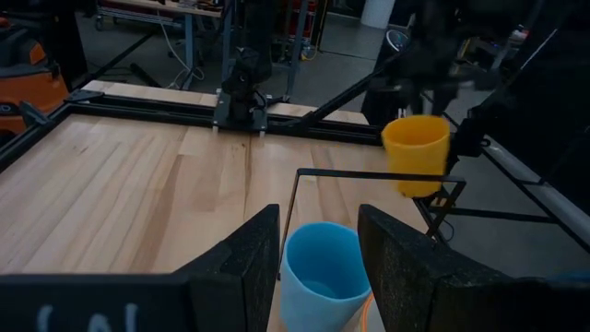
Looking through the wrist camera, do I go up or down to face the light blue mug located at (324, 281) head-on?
Down.

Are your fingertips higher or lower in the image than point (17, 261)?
Higher.

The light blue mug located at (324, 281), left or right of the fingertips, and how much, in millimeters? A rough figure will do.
22 mm right.

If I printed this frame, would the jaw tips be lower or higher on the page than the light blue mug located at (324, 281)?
Higher.

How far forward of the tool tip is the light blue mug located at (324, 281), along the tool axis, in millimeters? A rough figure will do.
193 mm.

